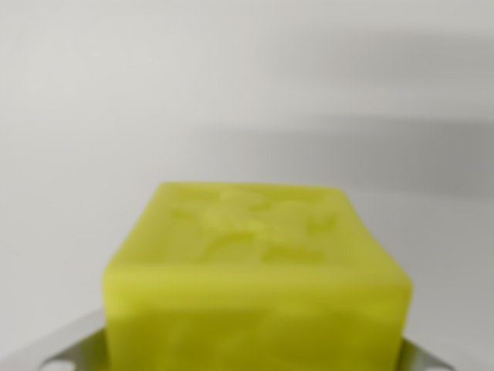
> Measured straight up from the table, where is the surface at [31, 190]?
Its height is 0.0 cm.
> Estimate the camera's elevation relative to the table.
It's 30.8 cm up.
